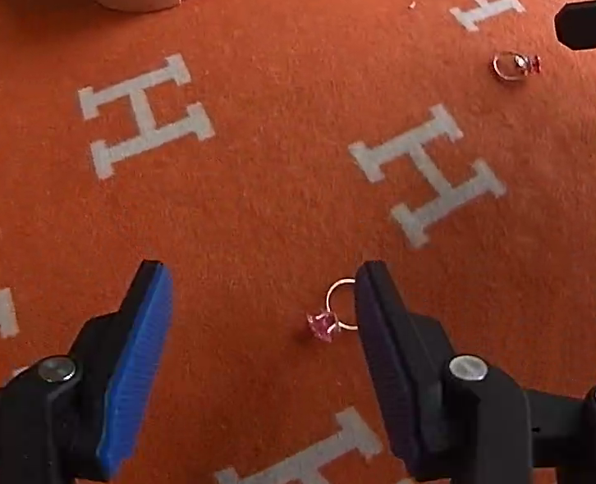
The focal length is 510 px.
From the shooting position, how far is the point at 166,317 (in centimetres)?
11.4

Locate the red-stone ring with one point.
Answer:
(515, 65)

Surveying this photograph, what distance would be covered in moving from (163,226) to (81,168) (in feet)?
0.130

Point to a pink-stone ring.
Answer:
[327, 320]

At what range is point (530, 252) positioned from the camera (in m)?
0.171

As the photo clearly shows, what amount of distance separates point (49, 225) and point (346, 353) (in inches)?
4.24

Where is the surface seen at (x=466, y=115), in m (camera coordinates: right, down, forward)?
(0.069, -0.049, 0.193)

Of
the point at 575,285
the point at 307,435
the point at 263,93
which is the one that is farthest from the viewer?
the point at 263,93

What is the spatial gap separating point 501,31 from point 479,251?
0.119m

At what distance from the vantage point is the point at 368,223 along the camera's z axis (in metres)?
0.171

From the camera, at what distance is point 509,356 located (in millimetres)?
155

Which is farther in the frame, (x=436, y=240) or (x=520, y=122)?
(x=520, y=122)

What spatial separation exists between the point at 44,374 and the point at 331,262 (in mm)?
103

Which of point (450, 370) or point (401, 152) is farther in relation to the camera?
point (401, 152)

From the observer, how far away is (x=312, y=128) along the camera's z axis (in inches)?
7.26

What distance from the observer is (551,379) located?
0.153m

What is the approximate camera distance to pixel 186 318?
154 millimetres

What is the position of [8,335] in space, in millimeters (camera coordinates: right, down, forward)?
(-92, 35, 144)

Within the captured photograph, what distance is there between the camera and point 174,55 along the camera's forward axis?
7.65 inches
